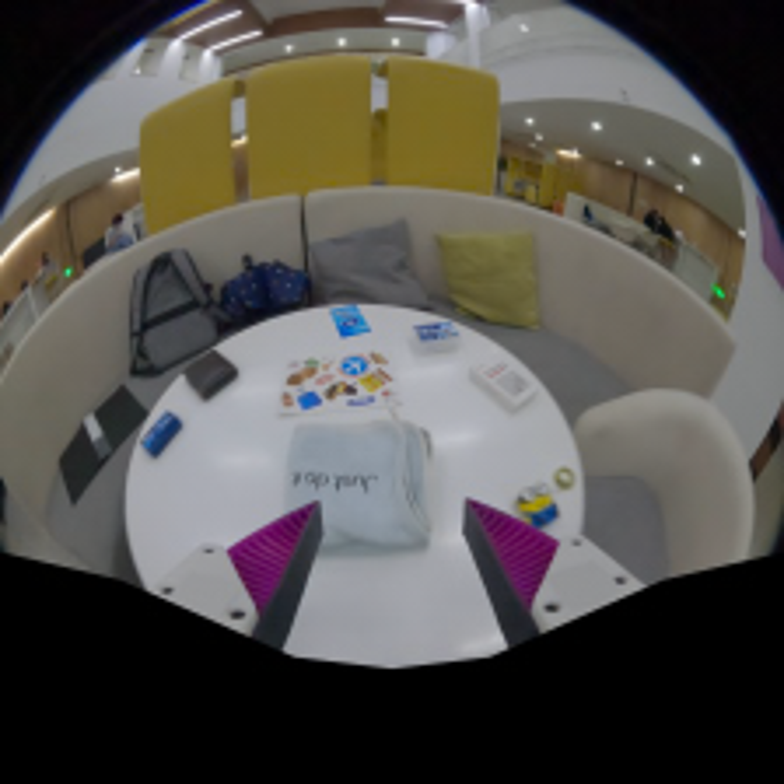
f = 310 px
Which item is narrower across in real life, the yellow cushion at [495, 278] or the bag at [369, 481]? the bag
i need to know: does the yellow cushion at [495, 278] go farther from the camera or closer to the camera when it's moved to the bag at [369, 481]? closer
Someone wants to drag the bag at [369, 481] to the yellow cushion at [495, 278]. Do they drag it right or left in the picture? right
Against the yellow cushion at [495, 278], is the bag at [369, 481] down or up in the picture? down
